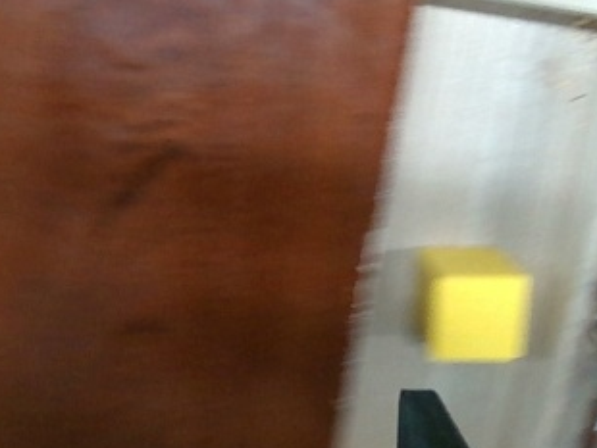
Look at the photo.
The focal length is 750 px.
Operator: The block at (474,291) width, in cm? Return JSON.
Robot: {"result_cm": 5.7}
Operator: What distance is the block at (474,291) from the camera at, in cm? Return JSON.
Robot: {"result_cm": 39.9}
